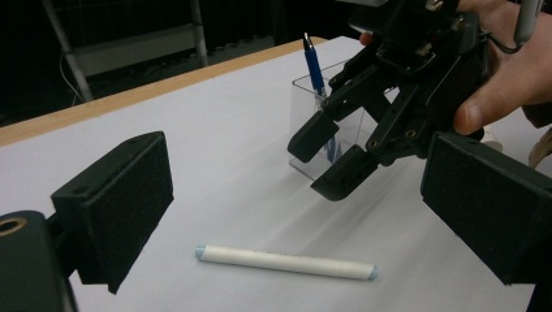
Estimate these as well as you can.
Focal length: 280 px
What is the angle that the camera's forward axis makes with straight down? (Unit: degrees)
51 degrees
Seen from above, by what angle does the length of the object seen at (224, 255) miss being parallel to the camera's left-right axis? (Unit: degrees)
7 degrees
